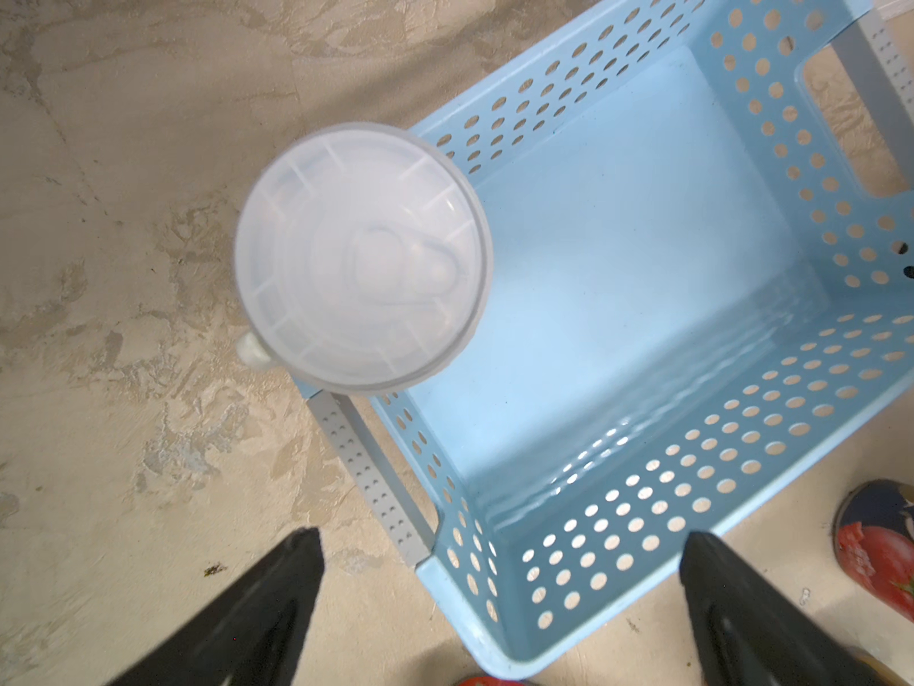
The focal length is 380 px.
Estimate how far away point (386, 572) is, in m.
0.24
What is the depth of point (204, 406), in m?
0.23
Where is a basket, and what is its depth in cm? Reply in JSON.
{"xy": [712, 318], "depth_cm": 25.3}
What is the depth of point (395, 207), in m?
0.10
